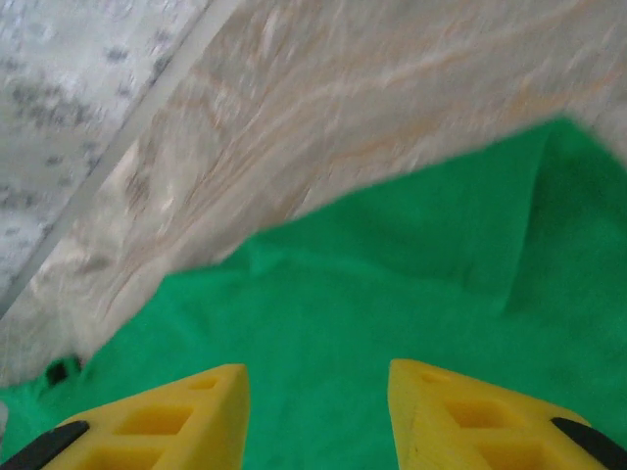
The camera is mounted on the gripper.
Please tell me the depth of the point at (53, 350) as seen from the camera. It's about 346 mm away.
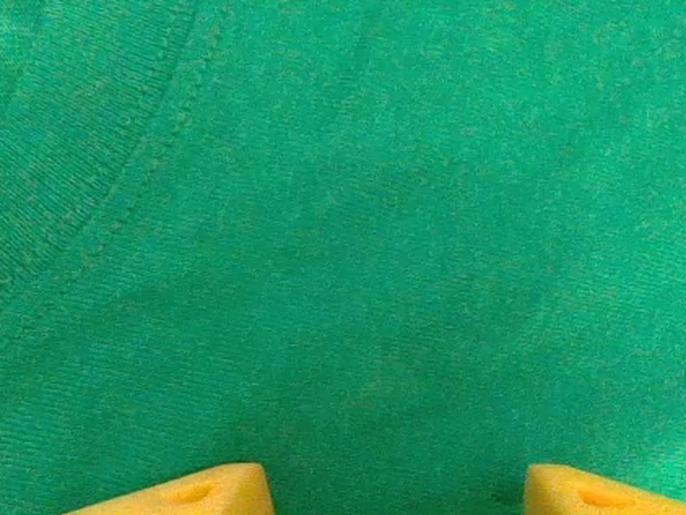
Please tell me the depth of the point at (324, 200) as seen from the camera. It's about 97 mm away.
